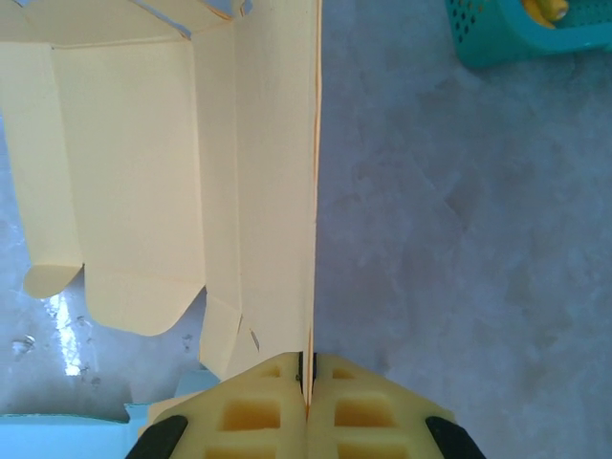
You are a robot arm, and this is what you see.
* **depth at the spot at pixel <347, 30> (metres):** 0.304
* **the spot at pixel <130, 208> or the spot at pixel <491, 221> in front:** spot at pixel <130, 208>
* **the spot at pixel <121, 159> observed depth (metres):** 0.211
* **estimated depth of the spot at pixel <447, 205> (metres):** 0.309
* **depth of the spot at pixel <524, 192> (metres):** 0.318
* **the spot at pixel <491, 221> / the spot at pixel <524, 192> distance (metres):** 0.039
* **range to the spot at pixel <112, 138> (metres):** 0.207
